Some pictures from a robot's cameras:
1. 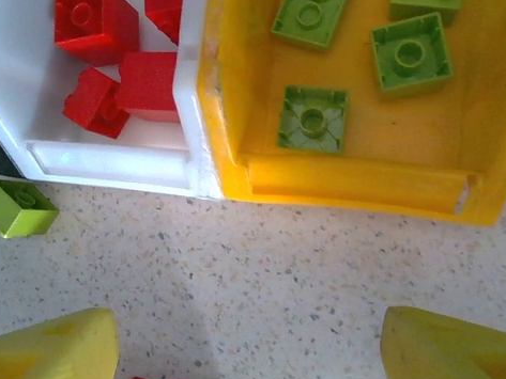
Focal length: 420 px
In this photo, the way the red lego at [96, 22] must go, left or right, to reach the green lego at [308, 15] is right.
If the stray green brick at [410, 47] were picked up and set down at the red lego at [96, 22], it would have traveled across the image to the left.
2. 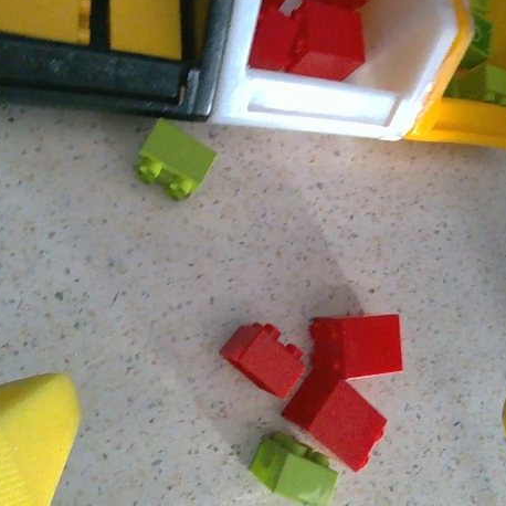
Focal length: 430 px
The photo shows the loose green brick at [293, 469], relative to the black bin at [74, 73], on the right.
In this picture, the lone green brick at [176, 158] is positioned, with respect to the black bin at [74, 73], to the right.
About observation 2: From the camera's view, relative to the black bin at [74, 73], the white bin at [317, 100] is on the right.
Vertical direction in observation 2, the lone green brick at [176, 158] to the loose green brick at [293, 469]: down.
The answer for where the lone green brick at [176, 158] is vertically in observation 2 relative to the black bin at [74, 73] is down.
